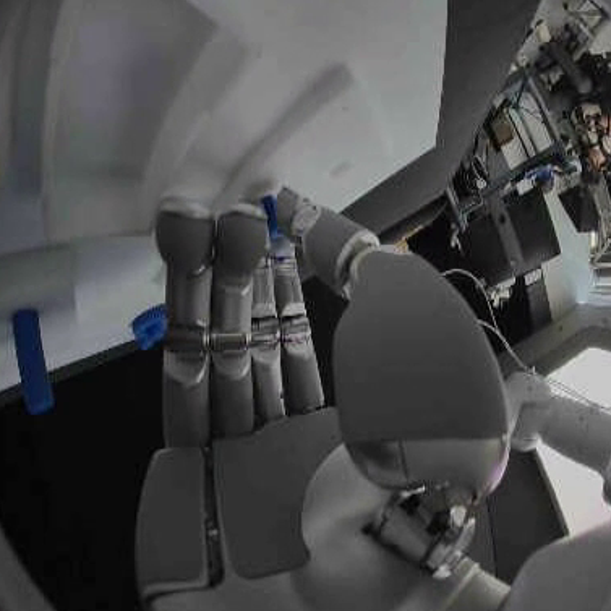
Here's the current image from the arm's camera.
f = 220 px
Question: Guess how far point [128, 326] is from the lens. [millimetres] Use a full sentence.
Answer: The estimated depth of point [128, 326] from the camera is 210 millimetres.

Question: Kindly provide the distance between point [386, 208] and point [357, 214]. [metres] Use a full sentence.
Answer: The straight-line distance between point [386, 208] and point [357, 214] is 0.093 metres.

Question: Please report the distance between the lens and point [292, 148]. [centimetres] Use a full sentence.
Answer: The distance between the lens and point [292, 148] is 9.9 centimetres.

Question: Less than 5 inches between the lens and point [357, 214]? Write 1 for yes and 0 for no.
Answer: 0

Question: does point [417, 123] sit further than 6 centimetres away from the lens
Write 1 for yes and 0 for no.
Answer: 1

